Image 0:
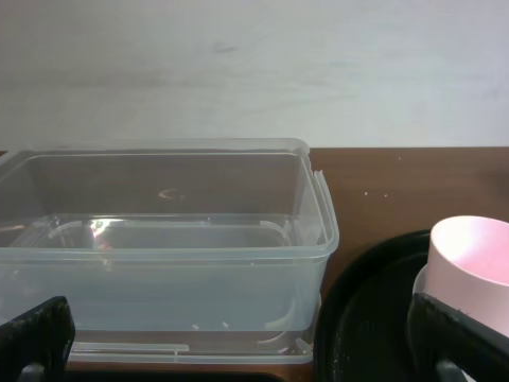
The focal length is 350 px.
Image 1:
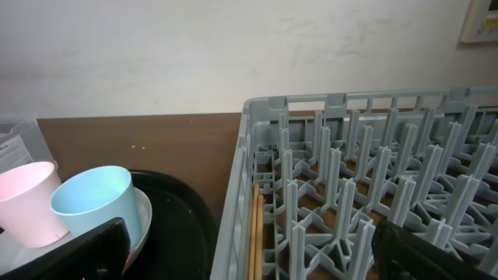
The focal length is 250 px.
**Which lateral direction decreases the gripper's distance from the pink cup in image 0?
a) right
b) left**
a

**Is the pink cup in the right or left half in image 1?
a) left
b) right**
a

